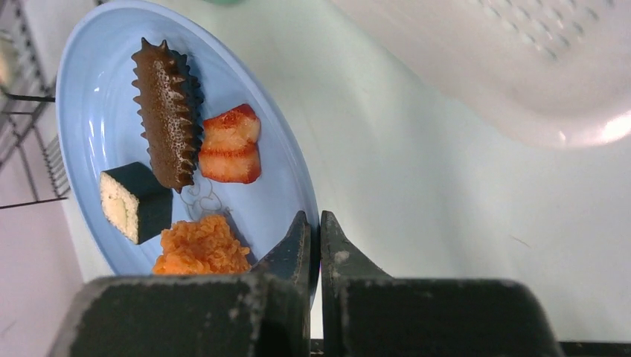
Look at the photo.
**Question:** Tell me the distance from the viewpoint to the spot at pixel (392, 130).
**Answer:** 279 millimetres

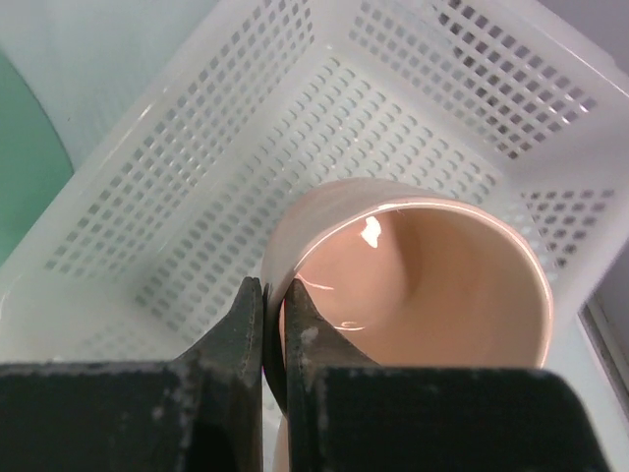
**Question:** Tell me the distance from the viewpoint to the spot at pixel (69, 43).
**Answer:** 339 millimetres

